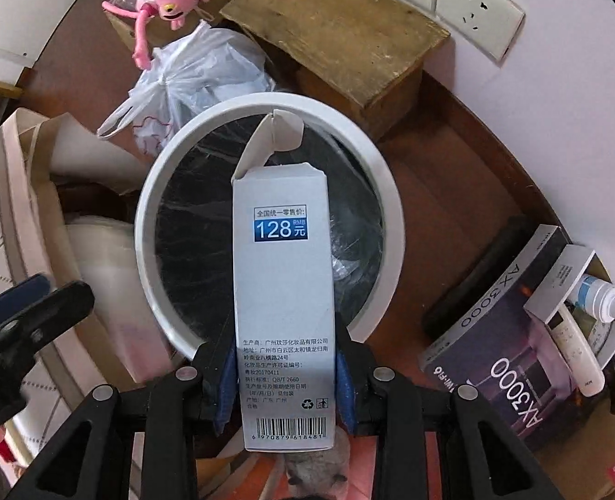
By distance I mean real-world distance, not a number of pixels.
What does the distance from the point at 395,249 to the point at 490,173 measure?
1.140 ft

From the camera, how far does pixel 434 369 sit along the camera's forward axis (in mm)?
338

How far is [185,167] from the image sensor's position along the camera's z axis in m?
0.261

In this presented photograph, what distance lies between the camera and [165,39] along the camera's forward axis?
1.240 ft

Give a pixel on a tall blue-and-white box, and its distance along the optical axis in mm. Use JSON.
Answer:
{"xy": [284, 266], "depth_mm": 97}

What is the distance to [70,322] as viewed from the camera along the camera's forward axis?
95 mm

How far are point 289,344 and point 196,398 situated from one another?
37 millimetres

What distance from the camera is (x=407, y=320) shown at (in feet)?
1.456

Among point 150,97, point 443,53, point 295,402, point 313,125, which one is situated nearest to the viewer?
point 295,402

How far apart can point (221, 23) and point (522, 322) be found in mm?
713

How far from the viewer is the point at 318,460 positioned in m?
0.421

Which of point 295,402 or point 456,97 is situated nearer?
point 295,402

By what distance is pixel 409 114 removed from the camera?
42.7 cm

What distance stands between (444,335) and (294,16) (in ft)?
1.552

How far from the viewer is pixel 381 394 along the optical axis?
72 mm

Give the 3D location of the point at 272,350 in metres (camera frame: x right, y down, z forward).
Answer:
(-0.012, 0.035, 0.094)

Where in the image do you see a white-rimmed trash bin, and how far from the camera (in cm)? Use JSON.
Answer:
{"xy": [148, 229], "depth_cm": 25.3}

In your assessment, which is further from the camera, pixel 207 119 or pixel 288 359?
pixel 207 119

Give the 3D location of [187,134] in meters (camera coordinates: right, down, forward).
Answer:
(-0.109, -0.107, 0.230)

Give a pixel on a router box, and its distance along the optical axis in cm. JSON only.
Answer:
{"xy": [503, 349], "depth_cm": 31.4}

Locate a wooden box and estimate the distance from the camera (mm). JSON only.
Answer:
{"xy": [332, 36], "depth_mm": 249}
